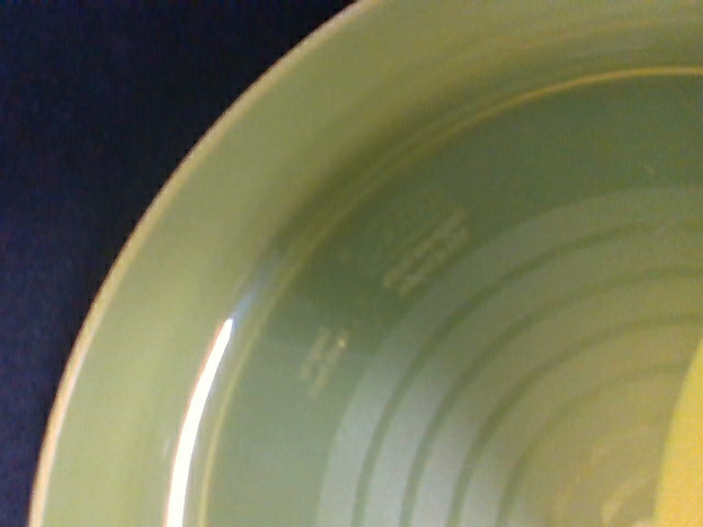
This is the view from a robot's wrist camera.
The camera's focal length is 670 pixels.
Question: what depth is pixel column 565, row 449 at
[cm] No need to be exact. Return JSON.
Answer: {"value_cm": 10}

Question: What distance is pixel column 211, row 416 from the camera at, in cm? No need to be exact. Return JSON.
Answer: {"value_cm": 10}

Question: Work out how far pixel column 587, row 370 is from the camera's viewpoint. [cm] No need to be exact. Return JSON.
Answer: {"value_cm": 10}

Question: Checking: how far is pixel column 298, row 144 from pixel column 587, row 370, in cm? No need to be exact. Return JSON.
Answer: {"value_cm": 5}

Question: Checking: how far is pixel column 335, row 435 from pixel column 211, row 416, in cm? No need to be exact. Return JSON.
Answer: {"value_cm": 2}

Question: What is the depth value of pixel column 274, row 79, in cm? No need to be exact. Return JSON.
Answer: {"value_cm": 9}

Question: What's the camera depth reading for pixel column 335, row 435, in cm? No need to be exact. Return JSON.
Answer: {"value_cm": 10}

